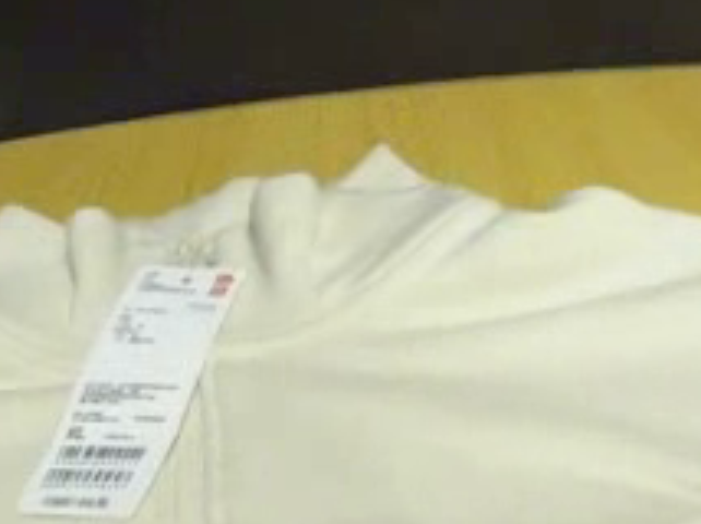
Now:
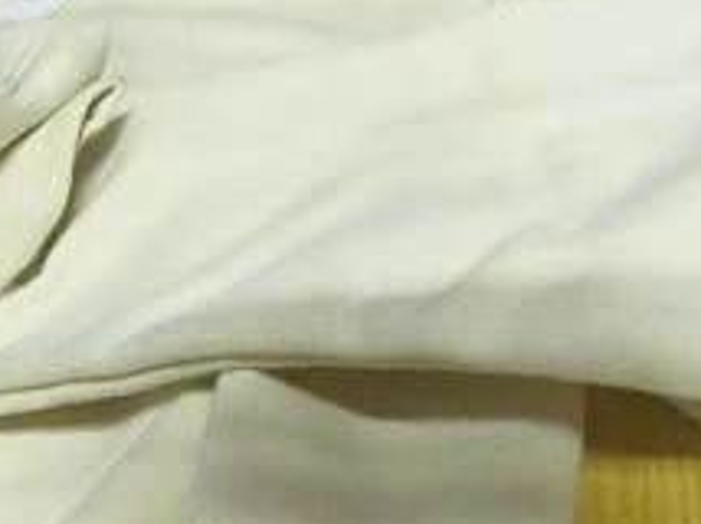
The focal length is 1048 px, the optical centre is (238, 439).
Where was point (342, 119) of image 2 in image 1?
out of view
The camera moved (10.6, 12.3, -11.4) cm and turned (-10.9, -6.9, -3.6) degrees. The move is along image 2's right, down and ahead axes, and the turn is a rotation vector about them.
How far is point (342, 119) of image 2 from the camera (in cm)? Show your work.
Same point in image 1: out of view, so can't triangulate
Depth ≈ 28.4 cm
